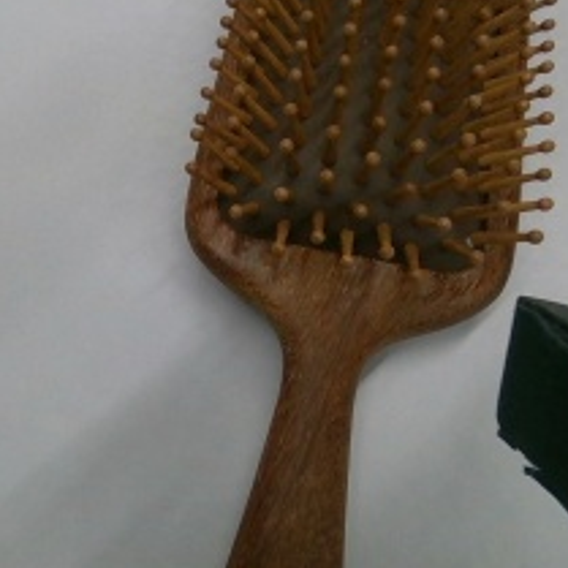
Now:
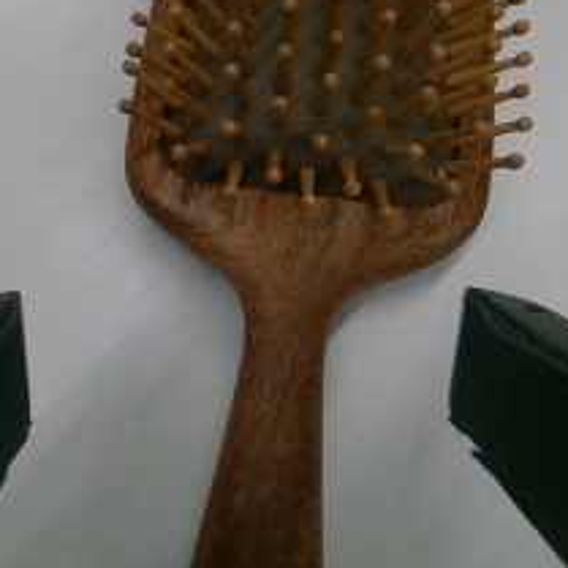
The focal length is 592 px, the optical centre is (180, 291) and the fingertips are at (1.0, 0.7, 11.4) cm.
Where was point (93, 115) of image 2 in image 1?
[157, 170]
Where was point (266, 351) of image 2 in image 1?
[301, 391]
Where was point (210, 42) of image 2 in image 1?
[268, 116]
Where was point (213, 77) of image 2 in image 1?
[268, 146]
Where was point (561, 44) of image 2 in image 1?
out of view
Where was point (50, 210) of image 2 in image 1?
[113, 252]
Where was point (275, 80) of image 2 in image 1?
[323, 153]
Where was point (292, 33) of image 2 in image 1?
[340, 115]
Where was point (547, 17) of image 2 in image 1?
out of view
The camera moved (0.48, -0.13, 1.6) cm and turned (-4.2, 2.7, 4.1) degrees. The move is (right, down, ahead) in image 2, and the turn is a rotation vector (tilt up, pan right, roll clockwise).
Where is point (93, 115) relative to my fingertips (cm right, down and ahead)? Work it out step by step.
In image 1: (157, 170)
Lens distortion: small
Corrected for the turn = (157, 170) rotated by (4.2, -2.7, -4.1) degrees = (118, 127)
Parallax in x = 118 - 93 = 25 px
Pixels from centre = 118 - 180 = -62 px
Depth = (focal length * move right - pixels from centre * move ahead) / parallax = (592 * 0.48 - (-62) * 1.6) / 25 = (284.16 - (-99.2)) / 25 = 383.36 / 25 = 15.3 cm
Right of the camera = (x - centre x) * depth / focal length = (93 - 180) * 15.3 / 592 = -2.2 cm
Down from the camera = (y - centre y) * depth / focal length = (115 - 291) * 15.3 / 592 = -4.5 cm
Offset = (right, down, depth) - fingertips = (-2.2, -4.5, 15.3) - (1.0, 0.7, 11.4) = (-3.2, -5.2, 3.9) cm
Between the fingers? no
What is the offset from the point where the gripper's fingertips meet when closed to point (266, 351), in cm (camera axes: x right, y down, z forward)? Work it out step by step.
In image 1: (301, 391)
Lens distortion: small
Corrected for the turn = (301, 391) rotated by (4.2, -2.7, -4.1) degrees = (276, 338)
Parallax in y = 338 - 351 = -13 px
Pixels from centre = 338 - 291 = 47 px
Depth = (focal length * move down - pixels from centre * move ahead) / parallax = (592 * (-0.13) - 47 * 1.6) / (-13) = (-76.96 - 75.2) / (-13) = -152.16 / (-13) = 11.7 cm
Right of the camera = (x - centre x) * depth / focal length = (266 - 180) * 11.7 / 592 = 1.7 cm
Down from the camera = (y - centre y) * depth / focal length = (351 - 291) * 11.7 / 592 = 1.2 cm
Offset = (right, down, depth) - fingertips = (1.7, 1.2, 11.7) - (1.0, 0.7, 11.4) = (0.7, 0.5, 0.3) cm
Between the fingers? yes
